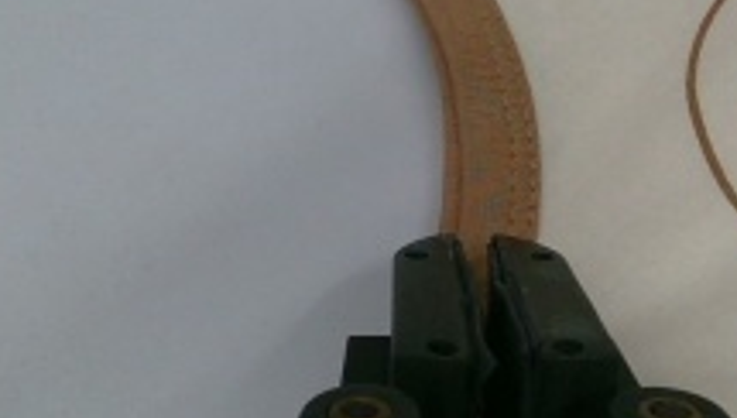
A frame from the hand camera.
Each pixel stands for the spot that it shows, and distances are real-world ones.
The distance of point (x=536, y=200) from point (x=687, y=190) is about 0.026 metres.
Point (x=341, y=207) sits 0.120 metres from the camera.
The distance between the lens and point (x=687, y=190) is 0.110 metres.
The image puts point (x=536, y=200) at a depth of 0.103 metres.
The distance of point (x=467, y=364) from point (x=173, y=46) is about 0.086 metres.
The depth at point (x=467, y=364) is 0.076 metres.
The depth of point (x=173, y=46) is 0.135 metres.
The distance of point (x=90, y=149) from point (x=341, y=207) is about 0.046 metres.
